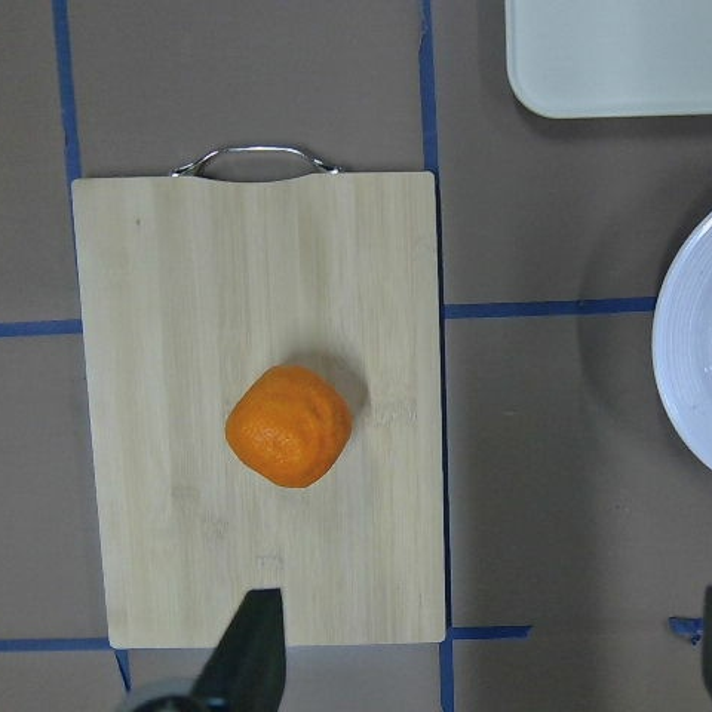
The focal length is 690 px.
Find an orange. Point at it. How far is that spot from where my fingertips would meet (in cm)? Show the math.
Where the fingertips would meet: pixel (487, 604), depth: about 16.0 cm
Orange: pixel (289, 423), depth: about 40.8 cm
Forward = object depth - fingertip depth = 40.8 - 16.0 = 24.8 cm
Right of the fingertips: about -9.9 cm
Down from the fingertips: about -1.8 cm
Straight-line distance = sqrt(forward^2 + right^2 + down^2) = sqrt(24.8^2 + (-9.9)^2 + (-1.8)^2) = 26.8 cm
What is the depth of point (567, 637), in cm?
50.4
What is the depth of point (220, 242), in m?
0.438
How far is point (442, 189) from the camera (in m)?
0.446
